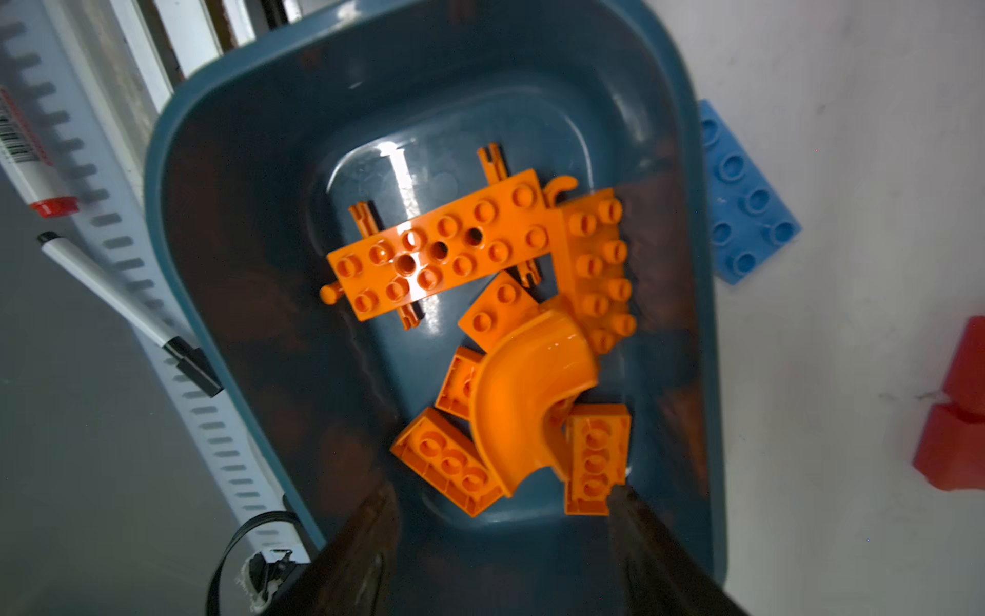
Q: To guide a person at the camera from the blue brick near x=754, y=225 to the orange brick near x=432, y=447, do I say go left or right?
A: Left
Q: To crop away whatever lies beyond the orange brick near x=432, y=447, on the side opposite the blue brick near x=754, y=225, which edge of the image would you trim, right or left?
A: Left
